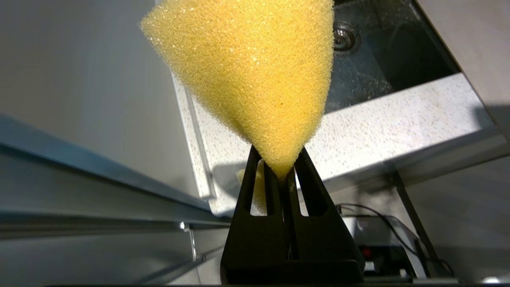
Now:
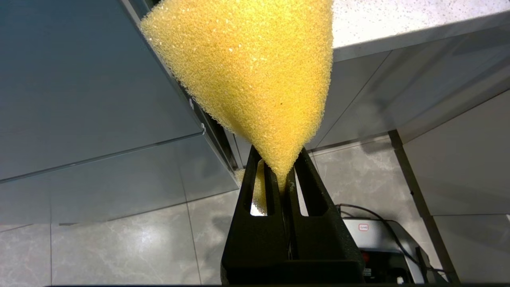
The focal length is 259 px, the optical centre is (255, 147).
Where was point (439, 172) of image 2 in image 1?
[442, 218]
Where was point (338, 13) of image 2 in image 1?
[326, 141]
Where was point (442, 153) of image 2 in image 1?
[443, 202]
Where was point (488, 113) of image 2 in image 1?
[485, 174]
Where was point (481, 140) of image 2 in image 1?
[481, 197]
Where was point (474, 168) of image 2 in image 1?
[477, 222]
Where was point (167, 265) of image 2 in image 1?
out of view
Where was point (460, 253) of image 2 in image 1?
out of view
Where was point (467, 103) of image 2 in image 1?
[464, 161]
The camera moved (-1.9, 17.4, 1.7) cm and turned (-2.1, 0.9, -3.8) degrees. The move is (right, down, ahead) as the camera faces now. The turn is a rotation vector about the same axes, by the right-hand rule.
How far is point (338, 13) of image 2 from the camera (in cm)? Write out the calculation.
Match in image 1: (326, 141)
Lens distortion: small
With the camera's turn undone = (326, 141) rotated by (2.1, -0.9, 3.8) degrees = (322, 136)
Parallax in y = 136 - 13 = 123 px
Pixels from centre = 136 - 147 = -11 px
Depth = (focal length × move down - pixels from centre × move ahead) / parallax = (259 × 17.4 - (-11) × 1.7) / 123 = (4506.6 - (-18.7)) / 123 = 4525.3 / 123 = 36.8 cm
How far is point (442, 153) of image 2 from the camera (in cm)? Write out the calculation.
Match in image 1: (443, 202)
Lens distortion: small
With the camera's turn undone = (443, 202) rotated by (2.1, -0.9, 3.8) degrees = (432, 204)
Parallax in y = 204 - 153 = 51 px
Pixels from centre = 204 - 147 = 57 px
Depth = (focal length × move down - pixels from centre × move ahead) / parallax = (259 × 17.4 - 57 × 1.7) / 51 = (4506.6 - 96.9) / 51 = 4409.7 / 51 = 86.5 cm
